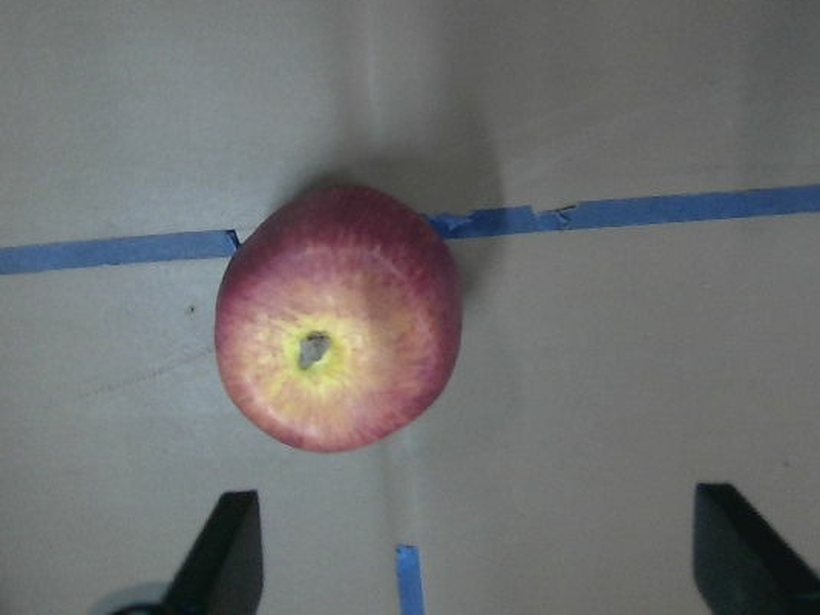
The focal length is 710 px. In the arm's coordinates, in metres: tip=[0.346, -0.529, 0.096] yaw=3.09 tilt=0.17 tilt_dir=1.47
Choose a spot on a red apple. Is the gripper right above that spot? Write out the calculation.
Red apple: pixel (341, 299)
Going straight down, the gripper lands at: (455, 327)
Offset right in the picture ≈ -0.033 m
Offset up in the picture ≈ 0.035 m
Picture right, in the arm's axes = (cos(yaw), sin(yaw)) = (cos(3.09), sin(3.09)) = (-0.999, 0.052)
Picture up, in the arm's axes = (-sin(yaw), cos(yaw)) = (-0.052, -0.999)
Move = offset right × picture right + offset up × picture up = -0.033 × (-0.999, 0.052) + 0.035 × (-0.052, -0.999) = (0.031, -0.037) m
Target = tip + move = (0.346, -0.529) + (0.031, -0.037) = (0.377, -0.566) m
Distance to move = √(0.031² + (-0.037)²) = 0.048 m
Lined up (within 0.02 m)? 0.048 ≥ 0.02, so no
